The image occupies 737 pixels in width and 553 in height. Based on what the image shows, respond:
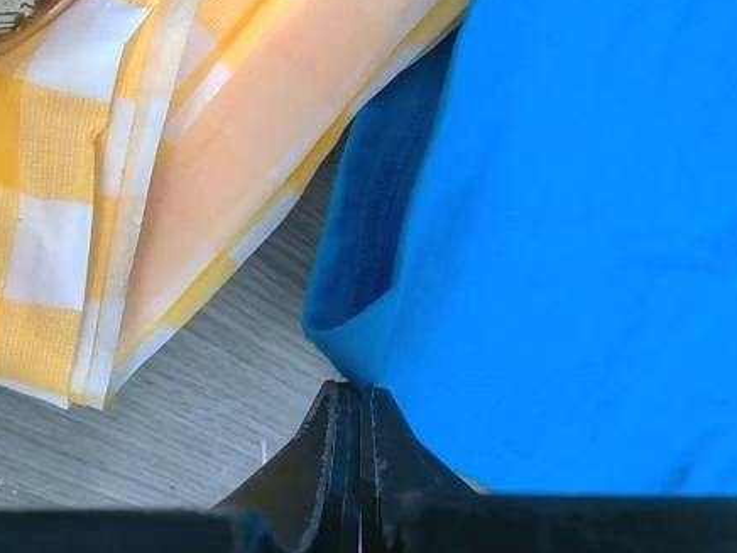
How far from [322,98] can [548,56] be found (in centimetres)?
7.1

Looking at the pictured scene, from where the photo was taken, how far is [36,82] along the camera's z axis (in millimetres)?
142

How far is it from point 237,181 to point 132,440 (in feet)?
0.279

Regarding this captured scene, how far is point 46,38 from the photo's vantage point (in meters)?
0.142

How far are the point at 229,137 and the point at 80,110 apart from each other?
0.046 metres

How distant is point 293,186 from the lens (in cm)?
19.7

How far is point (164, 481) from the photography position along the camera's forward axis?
20.7 centimetres

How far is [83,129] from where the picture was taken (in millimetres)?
152

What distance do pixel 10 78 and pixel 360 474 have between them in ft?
0.368

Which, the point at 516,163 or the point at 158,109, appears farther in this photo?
the point at 516,163

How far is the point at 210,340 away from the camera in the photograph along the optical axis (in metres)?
0.204

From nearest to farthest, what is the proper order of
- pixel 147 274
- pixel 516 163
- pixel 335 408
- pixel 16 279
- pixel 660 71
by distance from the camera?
1. pixel 335 408
2. pixel 16 279
3. pixel 147 274
4. pixel 516 163
5. pixel 660 71

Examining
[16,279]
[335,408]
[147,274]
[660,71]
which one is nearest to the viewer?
[335,408]

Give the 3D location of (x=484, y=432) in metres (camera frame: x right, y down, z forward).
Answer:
(0.041, 0.055, 0.231)

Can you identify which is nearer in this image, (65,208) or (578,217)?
(65,208)

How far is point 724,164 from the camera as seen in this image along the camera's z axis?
0.842 feet

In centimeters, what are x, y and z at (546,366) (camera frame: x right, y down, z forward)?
(6.3, 3.2, 23.4)

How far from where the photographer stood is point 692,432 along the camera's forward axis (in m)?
0.282

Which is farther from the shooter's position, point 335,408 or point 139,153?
point 139,153

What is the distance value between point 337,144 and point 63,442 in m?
0.121

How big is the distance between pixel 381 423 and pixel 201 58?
0.112 m

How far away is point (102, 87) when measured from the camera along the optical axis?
0.480 ft

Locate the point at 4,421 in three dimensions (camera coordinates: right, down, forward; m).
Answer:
(-0.103, 0.041, 0.185)
